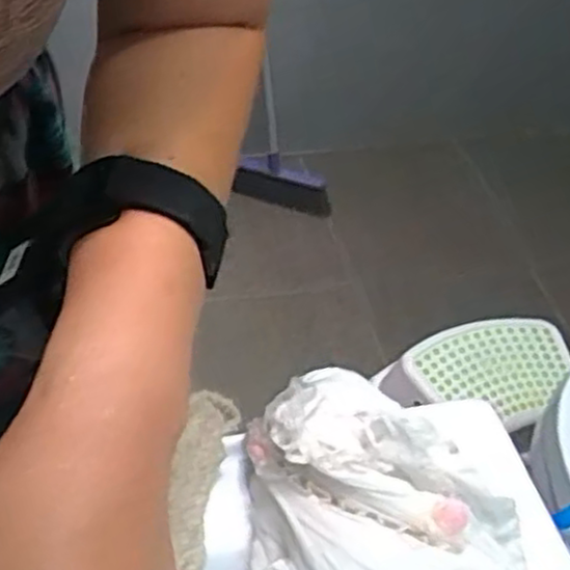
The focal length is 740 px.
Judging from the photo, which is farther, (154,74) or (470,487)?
(470,487)

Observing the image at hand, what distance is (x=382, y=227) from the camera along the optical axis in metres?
1.70

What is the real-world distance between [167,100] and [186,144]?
0.02 metres

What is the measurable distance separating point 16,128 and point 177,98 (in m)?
0.18

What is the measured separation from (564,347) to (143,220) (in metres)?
1.22

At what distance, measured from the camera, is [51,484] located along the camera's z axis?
8.52 inches

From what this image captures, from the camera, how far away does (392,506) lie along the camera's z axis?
36.2 centimetres

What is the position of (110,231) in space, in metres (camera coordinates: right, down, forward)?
(-0.063, -0.020, 0.261)

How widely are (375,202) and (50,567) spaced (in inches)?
63.35

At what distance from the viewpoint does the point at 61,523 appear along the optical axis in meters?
0.21

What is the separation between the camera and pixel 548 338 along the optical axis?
1.37 m

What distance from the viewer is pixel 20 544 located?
21.1 cm

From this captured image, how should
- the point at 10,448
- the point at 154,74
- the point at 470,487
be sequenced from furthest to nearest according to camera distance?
1. the point at 470,487
2. the point at 154,74
3. the point at 10,448

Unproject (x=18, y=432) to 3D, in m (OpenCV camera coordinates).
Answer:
(-0.081, 0.044, 0.222)

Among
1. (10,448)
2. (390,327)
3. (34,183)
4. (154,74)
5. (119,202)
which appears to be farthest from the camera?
(390,327)

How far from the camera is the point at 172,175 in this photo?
0.902 feet

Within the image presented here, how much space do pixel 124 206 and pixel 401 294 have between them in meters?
1.34

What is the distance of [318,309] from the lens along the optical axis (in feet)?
5.29

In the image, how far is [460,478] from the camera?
364mm

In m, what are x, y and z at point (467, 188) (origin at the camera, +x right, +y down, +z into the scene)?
(0.398, -0.227, 1.729)

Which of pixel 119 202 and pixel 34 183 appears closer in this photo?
pixel 119 202

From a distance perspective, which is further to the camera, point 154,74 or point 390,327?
point 390,327

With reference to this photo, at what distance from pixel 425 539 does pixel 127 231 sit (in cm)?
20.1
